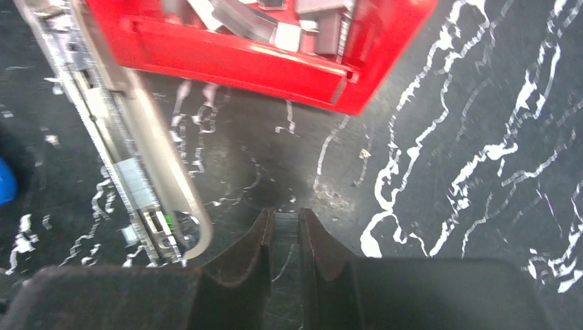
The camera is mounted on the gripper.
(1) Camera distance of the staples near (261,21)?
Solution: Roughly 15.8 centimeters.
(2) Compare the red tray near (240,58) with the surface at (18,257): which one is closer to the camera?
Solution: The red tray near (240,58) is nearer the lens.
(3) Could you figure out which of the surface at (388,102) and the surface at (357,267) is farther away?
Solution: The surface at (388,102) is the more distant one.
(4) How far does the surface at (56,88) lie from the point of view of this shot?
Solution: Somewhere near 16.7 centimeters.
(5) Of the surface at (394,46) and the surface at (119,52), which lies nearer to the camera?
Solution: The surface at (394,46) is closer.
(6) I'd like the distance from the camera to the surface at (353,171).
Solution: Its depth is about 19.2 centimeters.
